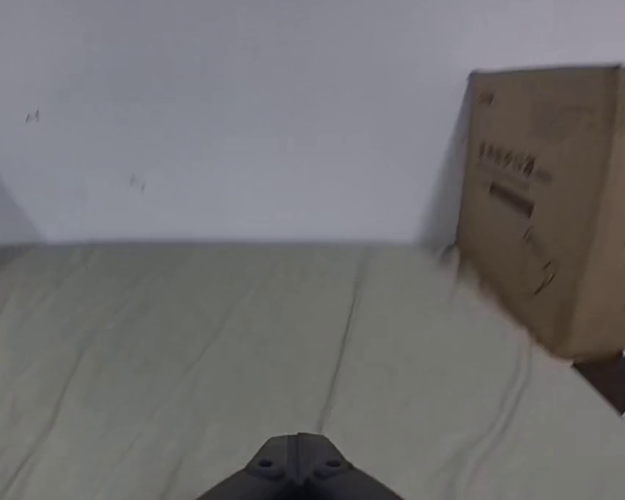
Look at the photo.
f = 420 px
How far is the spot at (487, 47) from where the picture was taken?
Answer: 40.3 in
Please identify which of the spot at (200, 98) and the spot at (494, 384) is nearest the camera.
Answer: the spot at (494, 384)
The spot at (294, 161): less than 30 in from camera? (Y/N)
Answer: N
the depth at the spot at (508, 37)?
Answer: 39.8 in
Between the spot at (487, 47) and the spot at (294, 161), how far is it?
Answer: 25.2 in
